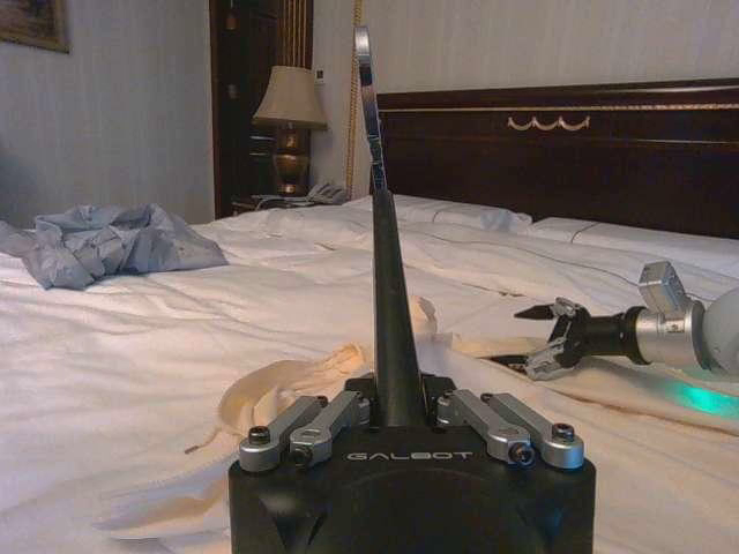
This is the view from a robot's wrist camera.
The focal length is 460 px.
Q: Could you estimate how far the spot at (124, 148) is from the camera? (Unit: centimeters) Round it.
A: The spot at (124, 148) sits about 323 centimeters away.
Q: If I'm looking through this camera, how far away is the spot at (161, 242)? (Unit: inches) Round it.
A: About 41 inches.
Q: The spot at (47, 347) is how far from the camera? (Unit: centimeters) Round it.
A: It's about 59 centimeters away.
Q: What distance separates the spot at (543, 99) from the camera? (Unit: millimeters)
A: Its depth is about 1885 millimeters.
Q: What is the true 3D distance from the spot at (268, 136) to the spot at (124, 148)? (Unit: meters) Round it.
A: approx 1.07 meters
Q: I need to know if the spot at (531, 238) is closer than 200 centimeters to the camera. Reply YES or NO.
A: YES
